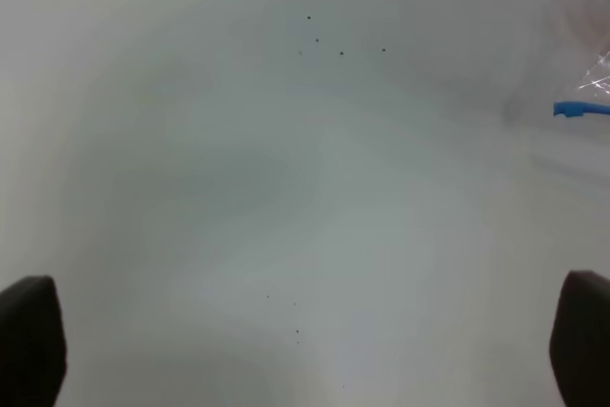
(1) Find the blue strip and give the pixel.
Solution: (580, 107)
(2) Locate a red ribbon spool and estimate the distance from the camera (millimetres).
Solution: Red ribbon spool not found.
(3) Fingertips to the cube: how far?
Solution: Cube not visible.
